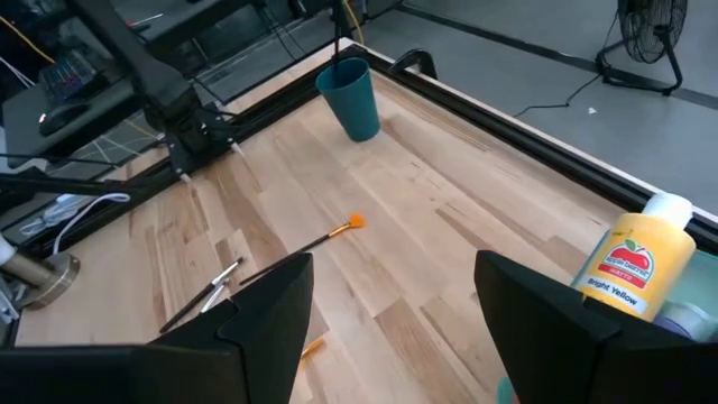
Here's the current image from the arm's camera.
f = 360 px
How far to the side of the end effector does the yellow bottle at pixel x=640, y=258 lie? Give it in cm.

Right: 17.7 centimeters.

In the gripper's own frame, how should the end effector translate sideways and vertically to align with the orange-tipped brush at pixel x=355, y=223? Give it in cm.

Left: 2.6 centimeters; down: 13.8 centimeters.

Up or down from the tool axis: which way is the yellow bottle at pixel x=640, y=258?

Down.

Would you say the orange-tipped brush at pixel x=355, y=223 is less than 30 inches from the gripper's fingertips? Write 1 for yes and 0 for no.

1

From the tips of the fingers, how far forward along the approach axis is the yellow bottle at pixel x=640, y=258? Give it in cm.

12.2 centimeters.

